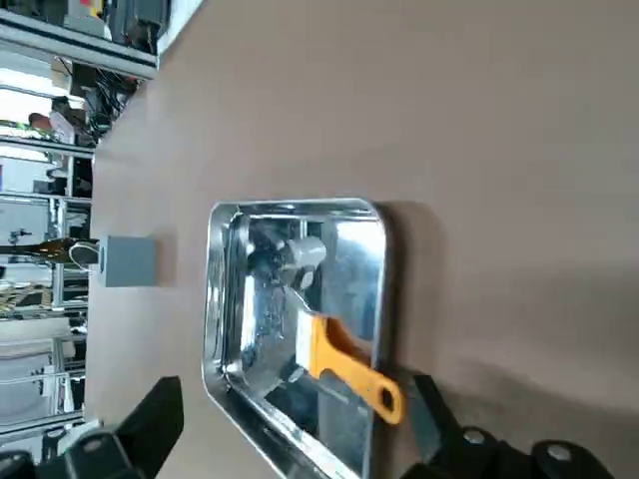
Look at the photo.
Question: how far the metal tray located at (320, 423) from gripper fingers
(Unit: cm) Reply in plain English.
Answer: 15.1cm away.

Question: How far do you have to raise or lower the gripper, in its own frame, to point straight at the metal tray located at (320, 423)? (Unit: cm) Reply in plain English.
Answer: You'd move 9.4cm down.

